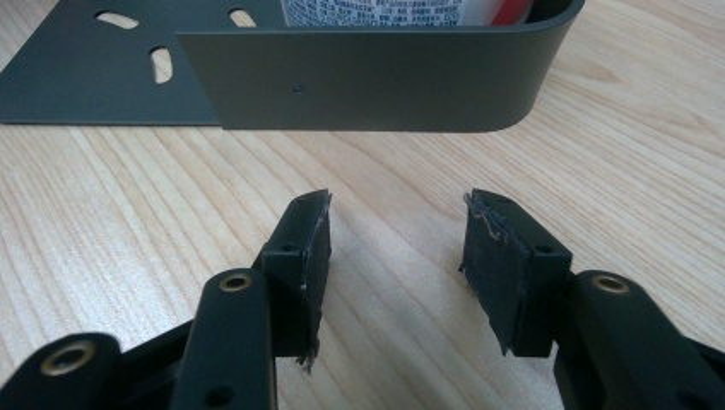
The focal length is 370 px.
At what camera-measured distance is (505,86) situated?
0.387ft

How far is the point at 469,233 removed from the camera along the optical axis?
0.296 ft

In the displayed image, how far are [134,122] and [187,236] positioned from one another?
0.06 m

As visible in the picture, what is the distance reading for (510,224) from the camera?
0.07 metres

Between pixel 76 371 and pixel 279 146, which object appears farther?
pixel 279 146

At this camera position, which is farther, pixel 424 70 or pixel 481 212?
pixel 424 70

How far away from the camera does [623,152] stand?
129mm

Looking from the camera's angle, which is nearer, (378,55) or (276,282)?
(276,282)

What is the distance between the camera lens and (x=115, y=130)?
0.14m

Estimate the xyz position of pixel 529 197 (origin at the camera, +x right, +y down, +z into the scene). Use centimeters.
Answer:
(5.5, -0.2, 12.1)

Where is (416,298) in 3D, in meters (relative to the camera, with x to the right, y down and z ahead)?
(0.015, 0.027, 0.105)

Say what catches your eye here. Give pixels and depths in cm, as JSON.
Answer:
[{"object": "shelf wall", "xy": [368, 81], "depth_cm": 11.7}]

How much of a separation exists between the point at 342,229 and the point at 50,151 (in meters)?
0.12

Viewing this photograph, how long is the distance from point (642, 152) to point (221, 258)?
14.6 cm

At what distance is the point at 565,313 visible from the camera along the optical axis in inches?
2.57

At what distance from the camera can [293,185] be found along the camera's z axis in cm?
12.6

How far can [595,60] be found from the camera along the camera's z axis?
15.4 centimetres

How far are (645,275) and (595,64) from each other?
0.305ft
